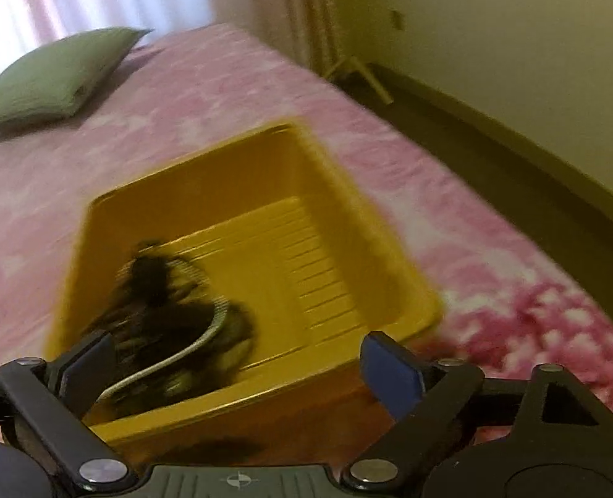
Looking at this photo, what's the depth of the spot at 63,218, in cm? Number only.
50
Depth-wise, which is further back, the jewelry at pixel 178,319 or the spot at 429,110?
spot at 429,110
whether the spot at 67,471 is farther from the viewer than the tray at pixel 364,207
no
